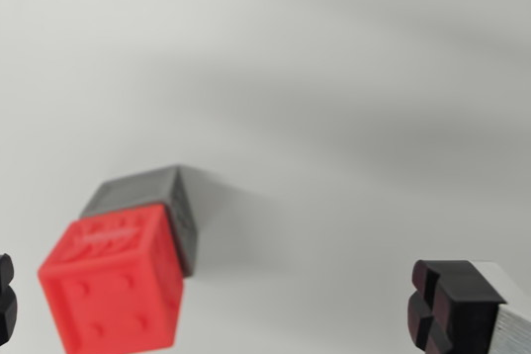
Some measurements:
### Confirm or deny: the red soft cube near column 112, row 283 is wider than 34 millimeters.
Yes.

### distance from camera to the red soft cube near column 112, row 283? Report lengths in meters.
0.235

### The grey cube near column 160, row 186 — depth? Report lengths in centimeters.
29.9

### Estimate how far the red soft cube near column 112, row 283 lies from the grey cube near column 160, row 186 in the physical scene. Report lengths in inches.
3.0

